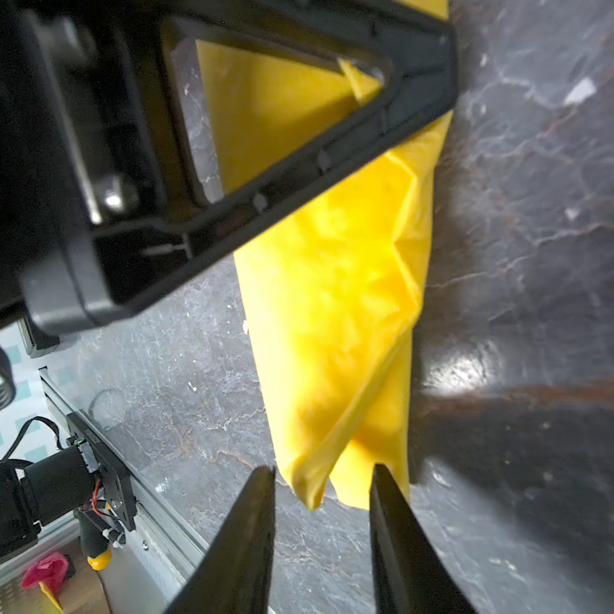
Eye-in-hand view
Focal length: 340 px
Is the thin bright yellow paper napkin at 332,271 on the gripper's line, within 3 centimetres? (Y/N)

N

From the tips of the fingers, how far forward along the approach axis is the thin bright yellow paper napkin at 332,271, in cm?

About 2.6 centimetres

